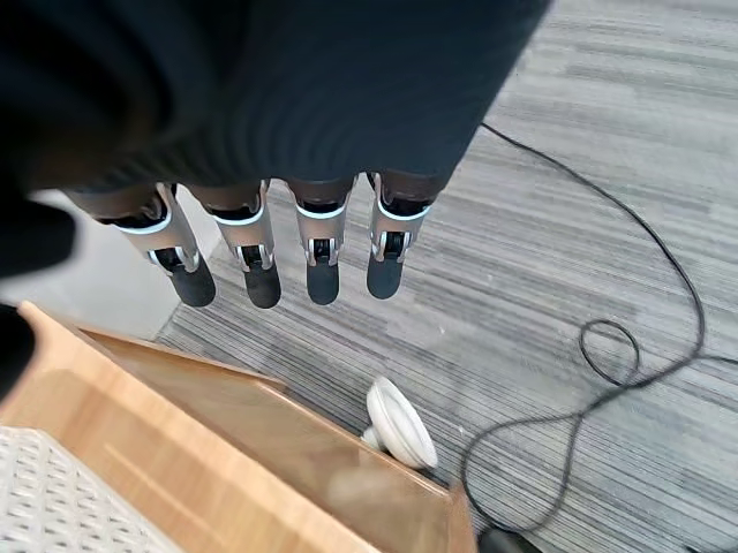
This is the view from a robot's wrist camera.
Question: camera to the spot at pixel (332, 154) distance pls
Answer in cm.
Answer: 7.0 cm

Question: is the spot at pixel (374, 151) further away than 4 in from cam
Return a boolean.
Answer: false

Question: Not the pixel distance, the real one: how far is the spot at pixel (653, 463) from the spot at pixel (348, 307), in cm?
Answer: 49.4 cm

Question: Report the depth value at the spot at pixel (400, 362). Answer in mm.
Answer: 625 mm

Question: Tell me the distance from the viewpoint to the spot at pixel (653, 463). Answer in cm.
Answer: 48.2 cm

